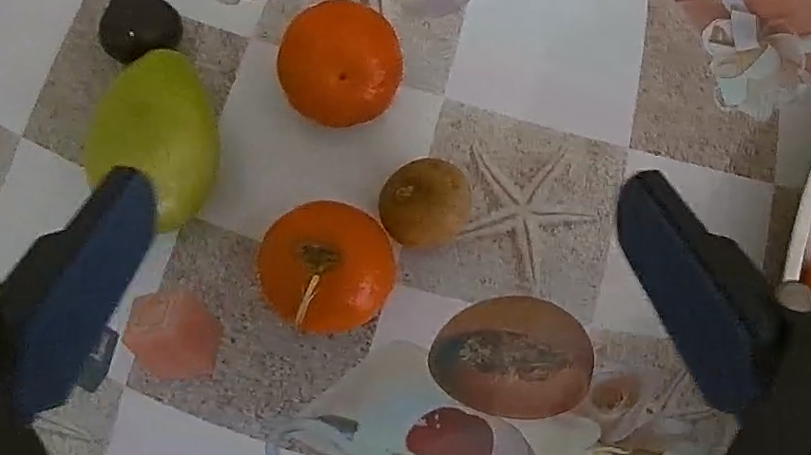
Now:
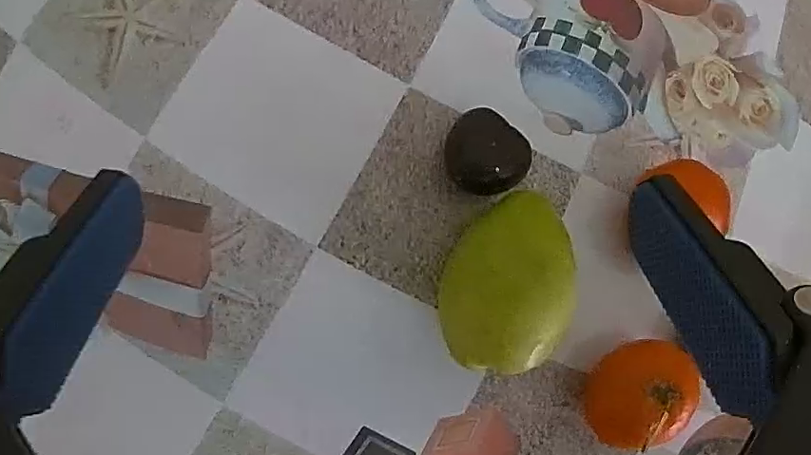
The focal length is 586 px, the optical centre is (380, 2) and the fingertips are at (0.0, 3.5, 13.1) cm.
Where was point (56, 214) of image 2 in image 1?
out of view
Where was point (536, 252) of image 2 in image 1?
[141, 101]
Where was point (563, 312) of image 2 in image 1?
[176, 160]
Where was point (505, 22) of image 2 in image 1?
out of view
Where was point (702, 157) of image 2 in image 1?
[395, 8]
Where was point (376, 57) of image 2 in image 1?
out of view
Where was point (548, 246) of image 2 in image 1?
[157, 95]
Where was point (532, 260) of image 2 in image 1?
[134, 108]
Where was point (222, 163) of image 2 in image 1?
out of view
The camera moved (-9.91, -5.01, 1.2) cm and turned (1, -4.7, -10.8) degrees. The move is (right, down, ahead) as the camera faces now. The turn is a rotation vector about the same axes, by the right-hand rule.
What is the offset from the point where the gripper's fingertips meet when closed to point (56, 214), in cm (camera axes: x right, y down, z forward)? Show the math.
In image 1: out of view, so can't triangulate
Estimated depth ≈ 16.9 cm
Right of the camera ≈ -11.1 cm
Down from the camera ≈ 7.3 cm
From the fingertips = (right, down, depth) - fingertips = (-11.1, 7.3, 16.9) - (0.0, 3.5, 13.1) = (-11.1, 3.8, 3.8) cm
Between the fingers? no
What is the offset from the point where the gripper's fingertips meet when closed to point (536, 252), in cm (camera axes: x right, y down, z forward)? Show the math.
In image 1: (141, 101)
Lens distortion: too large to triangulate
Estimated depth ≈ 14.4 cm
Right of the camera ≈ 4.2 cm
Down from the camera ≈ 6.7 cm
From the fingertips = (right, down, depth) - fingertips = (4.2, 6.7, 14.4) - (0.0, 3.5, 13.1) = (4.2, 3.2, 1.3) cm
Between the fingers? no
